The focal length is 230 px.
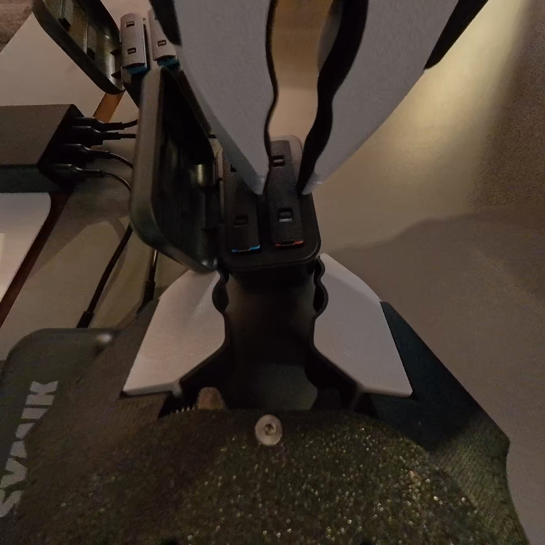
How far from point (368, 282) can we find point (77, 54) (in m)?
0.212

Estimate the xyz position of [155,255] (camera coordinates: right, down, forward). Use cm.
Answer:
(-8.0, -1.1, 15.5)

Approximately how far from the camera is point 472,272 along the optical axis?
0.463ft

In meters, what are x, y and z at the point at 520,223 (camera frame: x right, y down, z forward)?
(0.161, -0.032, 0.148)

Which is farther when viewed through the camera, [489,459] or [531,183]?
[531,183]

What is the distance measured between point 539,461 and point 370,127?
0.568ft

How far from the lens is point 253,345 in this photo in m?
0.139

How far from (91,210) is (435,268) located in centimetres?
25.2

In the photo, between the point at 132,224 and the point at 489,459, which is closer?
the point at 489,459

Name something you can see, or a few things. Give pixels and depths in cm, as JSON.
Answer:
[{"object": "black charger case", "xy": [270, 261], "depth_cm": 10.1}, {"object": "black power hub", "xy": [35, 141], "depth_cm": 16.7}]

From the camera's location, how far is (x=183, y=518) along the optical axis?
3.8 cm

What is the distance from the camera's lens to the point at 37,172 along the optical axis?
161 mm

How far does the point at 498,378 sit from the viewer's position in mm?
123

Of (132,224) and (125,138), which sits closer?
(132,224)

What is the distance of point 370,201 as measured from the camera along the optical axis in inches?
6.39

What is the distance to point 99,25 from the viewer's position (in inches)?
6.44

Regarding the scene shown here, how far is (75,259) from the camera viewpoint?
16.7cm

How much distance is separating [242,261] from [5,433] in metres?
0.101
